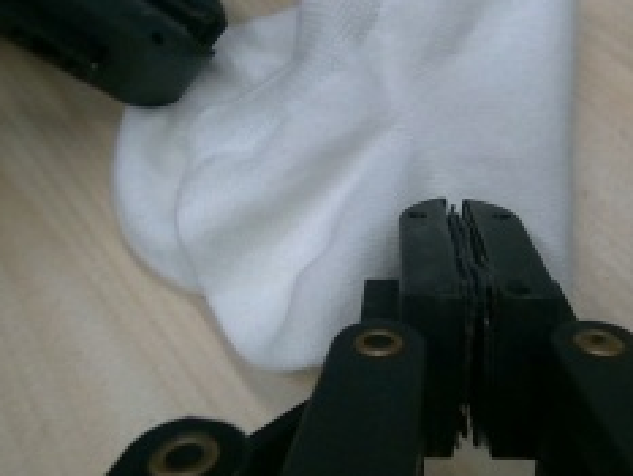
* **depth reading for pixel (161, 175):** 13.3 cm
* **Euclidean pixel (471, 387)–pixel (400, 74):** 6.1 cm
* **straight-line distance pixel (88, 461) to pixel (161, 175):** 5.8 cm
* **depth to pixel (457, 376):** 7.4 cm
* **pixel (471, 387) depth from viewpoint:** 7.7 cm
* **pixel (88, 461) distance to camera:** 12.1 cm
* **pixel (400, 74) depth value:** 11.1 cm
